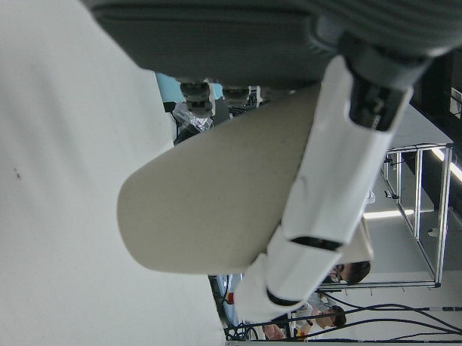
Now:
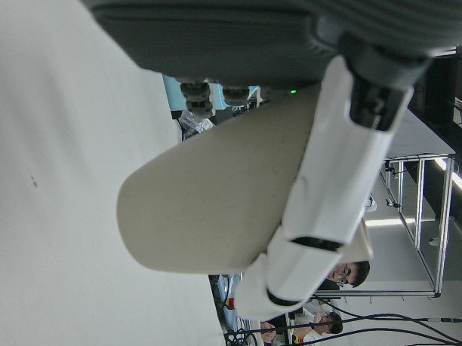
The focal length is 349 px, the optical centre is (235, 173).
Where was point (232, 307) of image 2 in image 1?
[232, 302]
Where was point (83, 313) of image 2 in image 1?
[74, 310]
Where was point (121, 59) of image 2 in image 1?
[108, 47]
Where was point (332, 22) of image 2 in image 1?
on the gripper
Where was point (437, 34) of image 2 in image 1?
on the gripper
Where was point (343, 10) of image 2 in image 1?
on the gripper
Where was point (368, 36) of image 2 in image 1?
on the gripper
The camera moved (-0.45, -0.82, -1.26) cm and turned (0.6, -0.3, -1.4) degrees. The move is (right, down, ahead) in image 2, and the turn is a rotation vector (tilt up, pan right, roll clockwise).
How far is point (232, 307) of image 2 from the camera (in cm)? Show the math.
Same point in image 1: (232, 302)
Lens distortion: small
With the camera's turn undone = (232, 302) rotated by (-0.6, 0.3, 1.4) degrees = (231, 306)
Parallax in x = 231 - 232 = -1 px, too small to triangulate
Depth ≈ 100.0 cm
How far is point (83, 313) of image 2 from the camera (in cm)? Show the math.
Same point in image 1: (74, 310)
Lens distortion: small
With the camera's turn undone = (74, 310) rotated by (-0.6, 0.3, 1.4) degrees = (72, 310)
Parallax in x = 72 - 83 = -11 px
Pixels from centre = 72 - 235 = -163 px
Depth = (focal length · move right - pixels from centre · move ahead) / parallax = (349 · (-0.45) - (-163) · (-1.26)) / (-11) = (-157.05 - 205.38) / (-11) = -362.43 / (-11) = 32.9 cm
